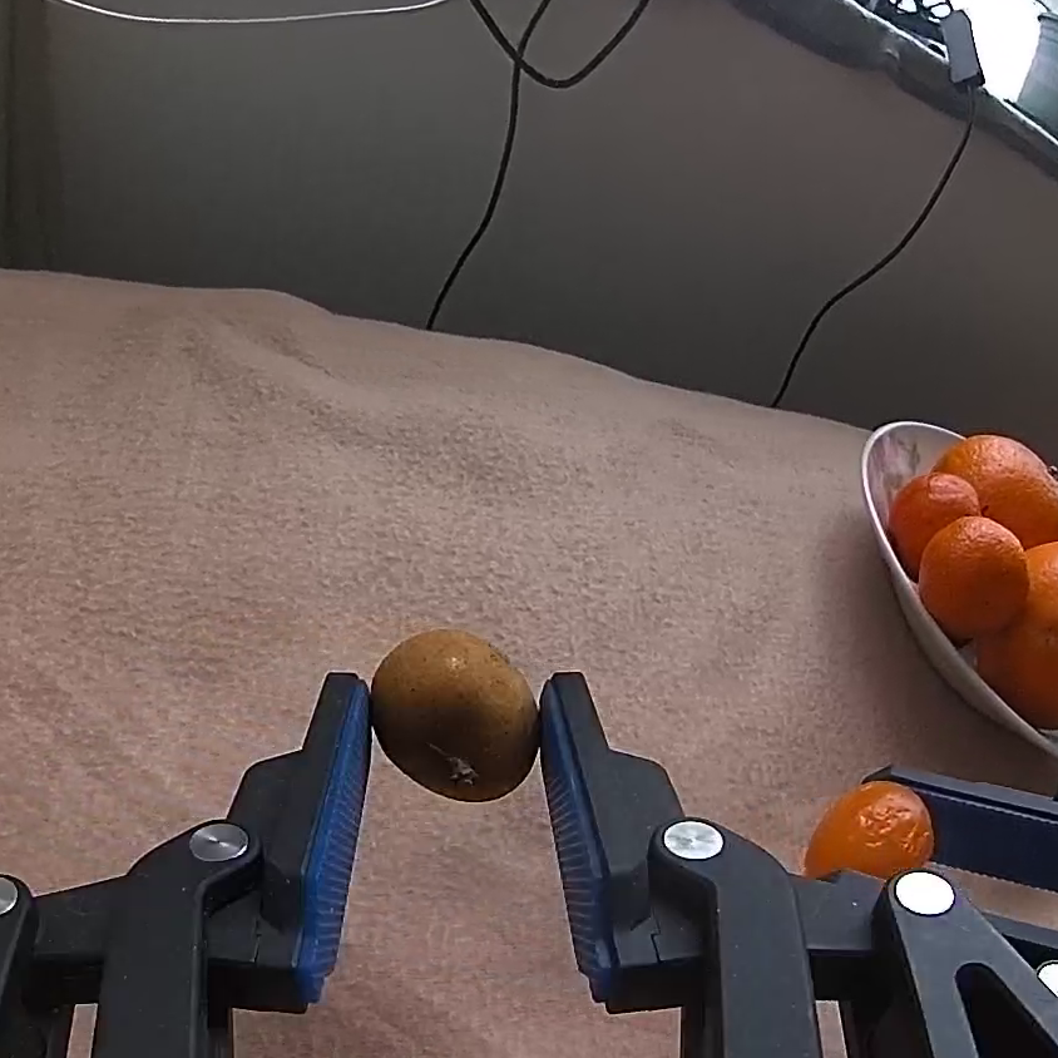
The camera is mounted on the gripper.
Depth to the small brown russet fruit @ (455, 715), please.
The camera depth at the small brown russet fruit @ (455, 715) is 11 cm.
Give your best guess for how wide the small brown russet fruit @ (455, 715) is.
To grasp the small brown russet fruit @ (455, 715), the gripper must open about 3 cm.
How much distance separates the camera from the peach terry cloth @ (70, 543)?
Along the camera's viewing axis, the peach terry cloth @ (70, 543) is 18 cm out.
